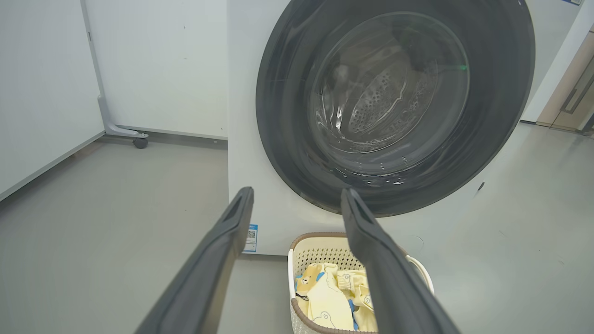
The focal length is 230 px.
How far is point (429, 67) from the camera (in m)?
0.425
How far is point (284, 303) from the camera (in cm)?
54.9
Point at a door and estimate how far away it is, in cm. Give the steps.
Position in the image: (287, 152)
Edges: (256, 108), (523, 108)
Size in the image = 523 - 256 = 267 px
Real size ≈ 48.9 cm
Distance = focal length * real size / size in the image = 230 * 48.9 / 267 = 42.1 cm
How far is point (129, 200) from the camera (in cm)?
78.1
